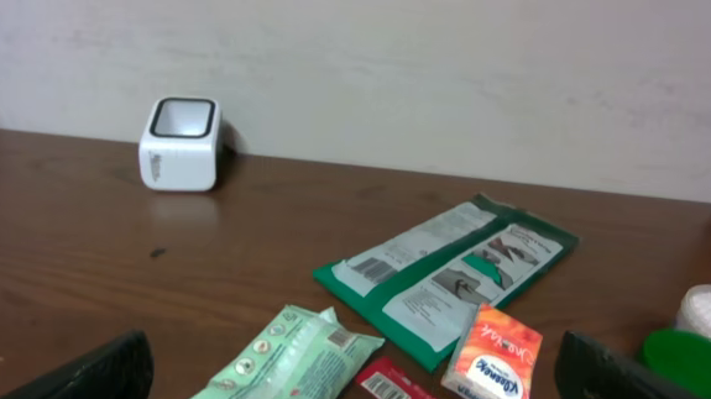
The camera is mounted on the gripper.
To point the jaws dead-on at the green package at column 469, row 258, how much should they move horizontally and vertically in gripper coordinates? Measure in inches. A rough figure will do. right by 5 in, down by 5 in
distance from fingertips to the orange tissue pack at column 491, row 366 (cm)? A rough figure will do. 21 cm
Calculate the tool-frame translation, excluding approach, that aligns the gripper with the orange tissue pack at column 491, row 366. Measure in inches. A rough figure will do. right by 4 in, down by 5 in
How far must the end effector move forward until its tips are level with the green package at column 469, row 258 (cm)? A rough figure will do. 28 cm
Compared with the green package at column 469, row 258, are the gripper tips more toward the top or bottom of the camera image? bottom
